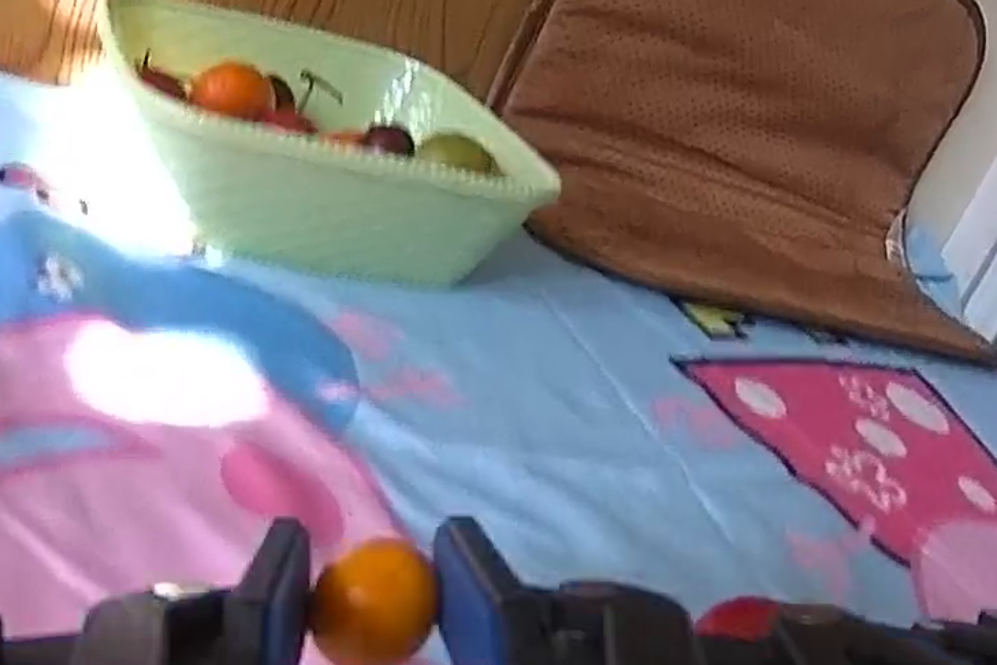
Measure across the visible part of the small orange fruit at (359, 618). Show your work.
Physical span ≈ 2.1 cm
Edges: (320, 650), (428, 564)
Span in the image = √((428 − 320)² + (650 − 564)²) = 138 px
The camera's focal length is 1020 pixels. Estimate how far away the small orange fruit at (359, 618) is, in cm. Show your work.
Distance from the camera = focal length × physical span / span in the image = 1020 × 2.1 / 138 = 15.5 cm
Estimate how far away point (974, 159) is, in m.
0.751
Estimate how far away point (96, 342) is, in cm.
28.4
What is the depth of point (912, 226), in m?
0.766
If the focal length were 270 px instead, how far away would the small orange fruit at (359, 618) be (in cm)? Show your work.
Distance from the camera = focal length × physical span / span in the image = 270 × 2.1 / 138 = 4.1 cm
